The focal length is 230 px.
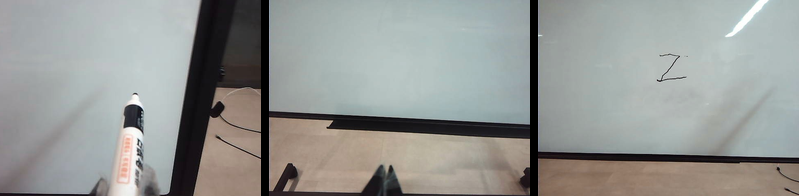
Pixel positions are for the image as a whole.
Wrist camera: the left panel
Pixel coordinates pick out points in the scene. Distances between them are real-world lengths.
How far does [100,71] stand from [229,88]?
2484mm

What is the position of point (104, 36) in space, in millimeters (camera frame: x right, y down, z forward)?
(-31, -74, 282)

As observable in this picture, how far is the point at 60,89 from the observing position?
1.027 ft

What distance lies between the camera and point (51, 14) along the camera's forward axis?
0.894 ft

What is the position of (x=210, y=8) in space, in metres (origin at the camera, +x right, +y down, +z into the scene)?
(0.090, -0.100, 0.258)

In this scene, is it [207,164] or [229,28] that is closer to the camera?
[229,28]

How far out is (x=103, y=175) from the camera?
369mm

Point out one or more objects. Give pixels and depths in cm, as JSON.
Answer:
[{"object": "pen", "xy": [127, 153], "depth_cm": 11.1}]

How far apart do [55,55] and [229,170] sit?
54.16 inches

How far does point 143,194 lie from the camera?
0.09 meters

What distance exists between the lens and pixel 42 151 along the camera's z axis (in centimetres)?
35.5

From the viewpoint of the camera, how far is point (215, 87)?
0.965 feet

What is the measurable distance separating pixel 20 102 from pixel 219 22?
26.8cm

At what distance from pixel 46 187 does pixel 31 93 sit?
0.16 metres

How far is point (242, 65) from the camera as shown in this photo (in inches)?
95.77

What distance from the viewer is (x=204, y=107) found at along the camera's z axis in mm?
307

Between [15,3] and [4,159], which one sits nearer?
[15,3]

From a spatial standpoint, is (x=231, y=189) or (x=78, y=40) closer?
(x=78, y=40)
